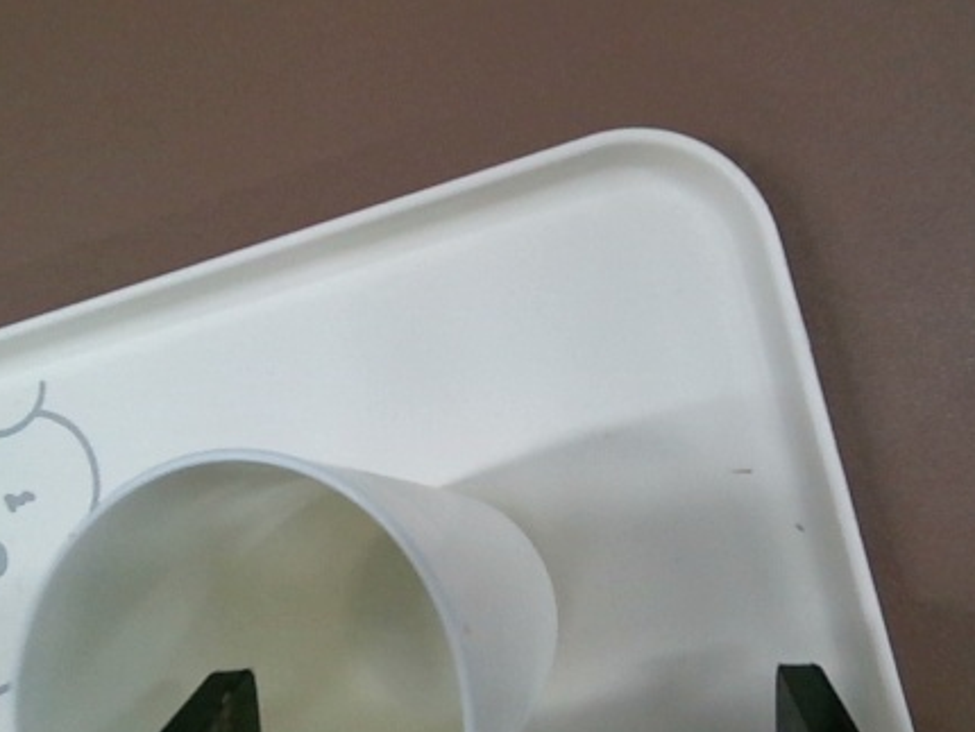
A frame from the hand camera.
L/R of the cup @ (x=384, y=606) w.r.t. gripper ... Left.
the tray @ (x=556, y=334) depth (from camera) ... 8 inches.
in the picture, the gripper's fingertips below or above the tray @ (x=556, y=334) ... Below.
